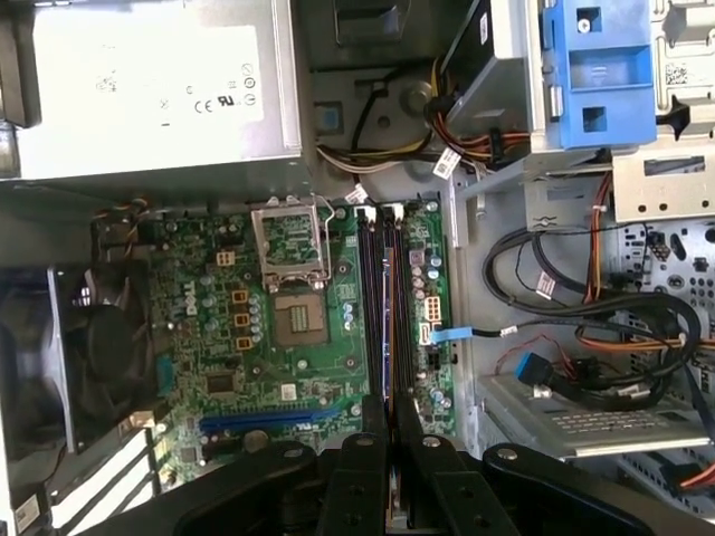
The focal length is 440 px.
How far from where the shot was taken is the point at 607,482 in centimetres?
9.2

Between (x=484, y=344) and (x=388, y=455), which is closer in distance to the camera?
(x=388, y=455)

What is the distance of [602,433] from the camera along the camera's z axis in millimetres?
245

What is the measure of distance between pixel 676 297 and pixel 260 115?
28.8cm

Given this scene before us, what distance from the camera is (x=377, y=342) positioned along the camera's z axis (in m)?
0.348

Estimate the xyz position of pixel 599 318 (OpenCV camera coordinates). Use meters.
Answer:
(0.194, 0.037, 0.353)

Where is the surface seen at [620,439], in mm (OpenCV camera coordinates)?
(141, 90, 235)

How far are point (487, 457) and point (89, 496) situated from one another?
10.84 inches

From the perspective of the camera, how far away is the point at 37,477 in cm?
21.4

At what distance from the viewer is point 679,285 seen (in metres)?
0.304

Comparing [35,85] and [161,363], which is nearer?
[35,85]

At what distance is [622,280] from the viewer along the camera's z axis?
363 mm

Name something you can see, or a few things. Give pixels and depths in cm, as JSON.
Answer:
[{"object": "power supply", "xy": [158, 84], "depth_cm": 20.0}]

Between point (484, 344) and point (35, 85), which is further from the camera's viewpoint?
point (484, 344)

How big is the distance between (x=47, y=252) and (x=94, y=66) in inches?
4.10

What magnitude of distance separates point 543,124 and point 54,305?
240 millimetres

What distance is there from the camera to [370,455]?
106 millimetres

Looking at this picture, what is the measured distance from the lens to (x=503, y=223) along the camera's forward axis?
0.364 m
